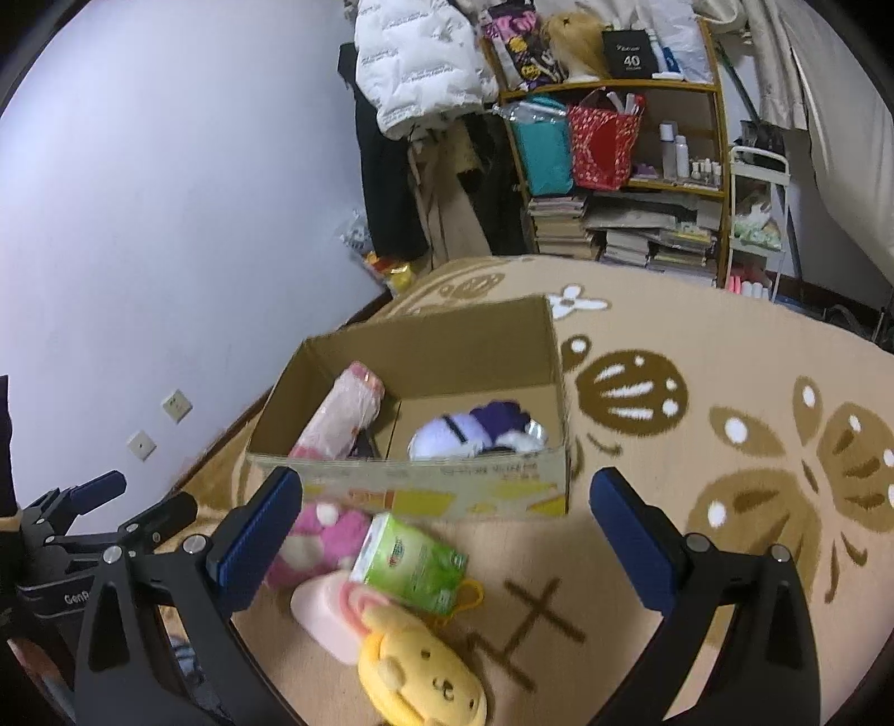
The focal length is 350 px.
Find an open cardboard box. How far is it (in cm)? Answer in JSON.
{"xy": [537, 347], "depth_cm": 29.6}
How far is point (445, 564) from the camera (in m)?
0.211
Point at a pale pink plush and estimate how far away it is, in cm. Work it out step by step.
Position in the image: (341, 414)
Edge pixels: (319, 406), (360, 432)
Span in pixels = sqrt((360 - 319)**2 + (432 - 406)**2) = 49 px
Real span ~ 4.5 cm
Distance = focal length * real span / span in pixels = 350 * 4.5 / 49 = 32.1 cm
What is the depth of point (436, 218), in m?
1.097
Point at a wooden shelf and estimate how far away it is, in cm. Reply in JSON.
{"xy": [675, 188], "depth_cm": 71.0}
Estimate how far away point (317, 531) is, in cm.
23.5
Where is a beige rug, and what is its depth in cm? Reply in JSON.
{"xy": [699, 503], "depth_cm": 20.1}
